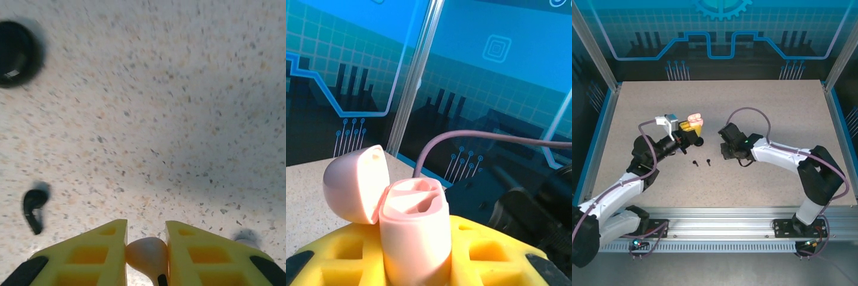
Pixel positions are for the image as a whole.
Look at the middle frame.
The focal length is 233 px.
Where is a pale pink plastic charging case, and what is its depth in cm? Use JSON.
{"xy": [416, 238], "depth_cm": 5.7}
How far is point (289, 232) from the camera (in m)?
0.430
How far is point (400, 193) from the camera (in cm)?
7.3
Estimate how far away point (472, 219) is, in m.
0.157
